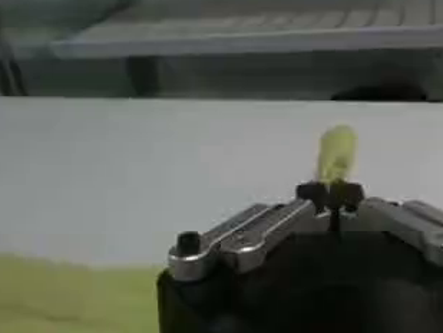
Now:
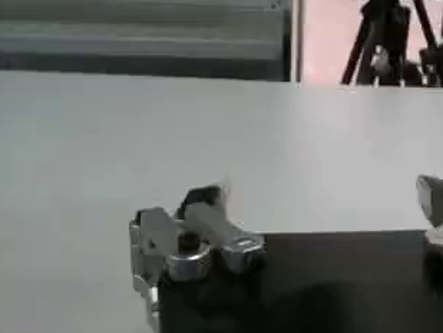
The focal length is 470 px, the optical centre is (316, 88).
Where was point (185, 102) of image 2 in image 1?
[416, 153]
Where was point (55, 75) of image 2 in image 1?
[234, 107]
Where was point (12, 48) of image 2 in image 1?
[173, 50]
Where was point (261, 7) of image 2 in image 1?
out of view
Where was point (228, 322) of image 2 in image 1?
on the gripper
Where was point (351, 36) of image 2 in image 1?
out of view
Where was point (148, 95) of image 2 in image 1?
[360, 140]
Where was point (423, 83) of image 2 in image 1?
out of view
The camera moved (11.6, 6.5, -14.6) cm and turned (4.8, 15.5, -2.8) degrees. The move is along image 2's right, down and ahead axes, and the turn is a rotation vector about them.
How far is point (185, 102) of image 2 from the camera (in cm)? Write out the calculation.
In image 1: (416, 153)
Lens distortion: small
Corrected for the turn = (416, 153) rotated by (-4.8, -15.5, 2.8) degrees = (284, 194)
Shift in x = 284 - 185 = 99 px
Pixels from centre = 284 - 316 = -32 px
Depth = (focal length * move right - pixels from centre * move ahead) / shift = (470 * 11.6 - (-32) * (-14.6)) / 99 = (5452 - 467.2) / 99 = 4984.8 / 99 = 50.4 cm
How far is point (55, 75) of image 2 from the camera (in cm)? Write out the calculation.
In image 1: (234, 107)
Lens distortion: small
Corrected for the turn = (234, 107) rotated by (-4.8, -15.5, 2.8) degrees = (90, 143)
Shift in y = 143 - 75 = 68 px
Pixels from centre = 143 - 88 = 55 px
Depth = (focal length * move down - pixels from centre * move ahead) / shift = (470 * 6.5 - 55 * (-14.6)) / 68 = (3055 - (-803)) / 68 = 3858 / 68 = 56.7 cm
